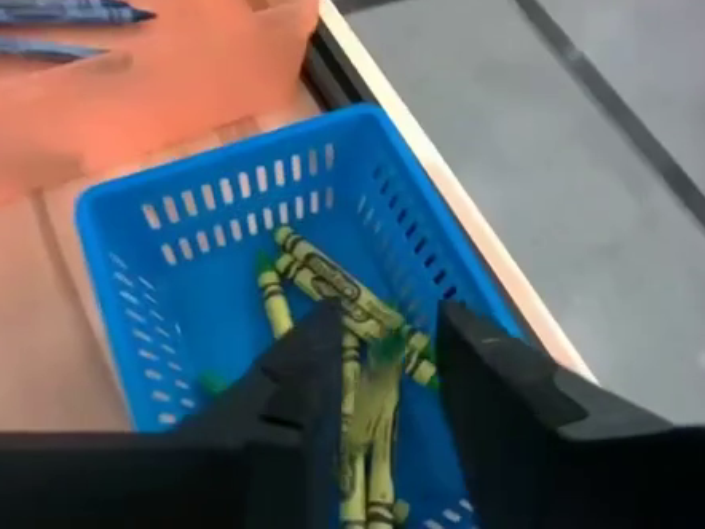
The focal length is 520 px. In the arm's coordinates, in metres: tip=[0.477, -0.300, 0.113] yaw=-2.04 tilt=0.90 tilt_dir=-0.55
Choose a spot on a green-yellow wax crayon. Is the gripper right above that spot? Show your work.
Green-yellow wax crayon: at (362, 402)
Going straight down, the gripper lands at: (356, 418)
Error right in the picture ≈ 0.003 m
Error up in the picture ≈ 0.006 m
Picture right, in the arm's axes = (cos(yaw), sin(yaw)) = (cos(-2.04), sin(-2.04)) = (-0.452, -0.892)
Picture up, in the arm's axes = (-sin(yaw), cos(yaw)) = (0.892, -0.452)
Move = error right × picture right + error up × picture up = 0.003 × (-0.452, -0.892) + 0.006 × (0.892, -0.452) = (0.004, -0.005) m
New position = tip + move = (0.477, -0.300) + (0.004, -0.005) = (0.481, -0.305) m
Distance to move = √(0.004² + (-0.005)²) = 0.006 m
Lined up (within 0.02 m)? 0.006 < 0.02, so yes
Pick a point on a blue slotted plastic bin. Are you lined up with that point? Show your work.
Blue slotted plastic bin: at (147, 258)
Going straight down, the gripper lands at: (356, 418)
Error right in the picture ≈ -0.080 m
Error up in the picture ≈ 0.055 m
Picture right, in the arm's axes = (cos(yaw), sin(yaw)) = (cos(-2.04), sin(-2.04)) = (-0.452, -0.892)
Picture up, in the arm's axes = (-sin(yaw), cos(yaw)) = (0.892, -0.452)
Move = error right × picture right + error up × picture up = -0.080 × (-0.452, -0.892) + 0.055 × (0.892, -0.452) = (0.085, 0.047) m
New position = tip + move = (0.477, -0.300) + (0.085, 0.047) = (0.562, -0.253) m
Distance to move = √(0.085² + 0.047²) = 0.097 m
Lined up (within 0.02 m)? 0.097 ≥ 0.02, so no
